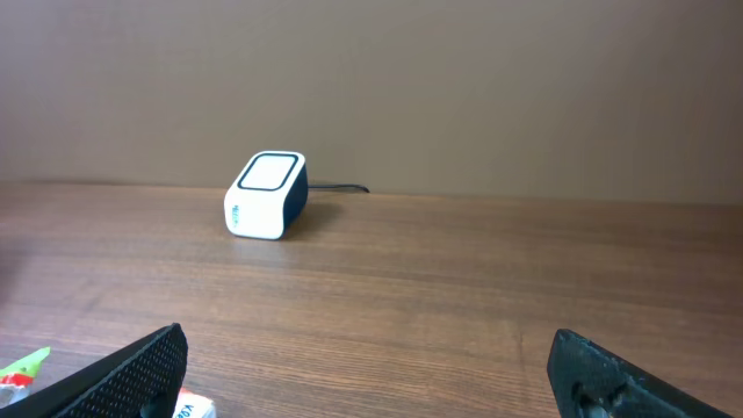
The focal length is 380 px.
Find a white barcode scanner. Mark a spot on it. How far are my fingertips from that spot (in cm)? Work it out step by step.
Where the fingertips would meet: pixel (367, 345), depth ~ 9.5 cm
White barcode scanner: pixel (267, 193), depth ~ 50.1 cm
Forward = object depth - fingertip depth = 50.1 - 9.5 = 40.6 cm
Right of the fingertips ~ -13.3 cm
Down from the fingertips ~ -5.4 cm
Straight-line distance = sqrt(forward**2 + right**2 + down**2) = sqrt(40.6**2 + (-13.3)**2 + (-5.4)**2) = 43.1 cm
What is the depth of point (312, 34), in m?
0.544
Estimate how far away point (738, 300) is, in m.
0.366
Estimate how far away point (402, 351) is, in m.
0.328
